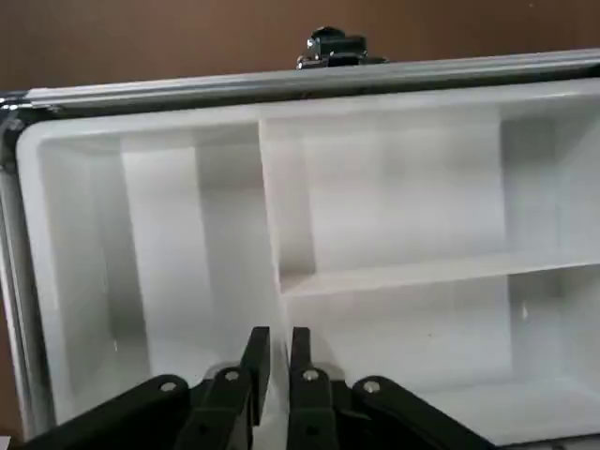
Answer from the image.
Who is nearer to the camera, point (284, 19) or point (373, 332)?
Point (373, 332)
How far is point (53, 413) located from the white partition @ (394, 272)? A rough figure will do.
Around 15 centimeters
How much larger is the depth of point (413, 56) than that of point (563, 364)? A rough figure will do.
Around 7 centimeters
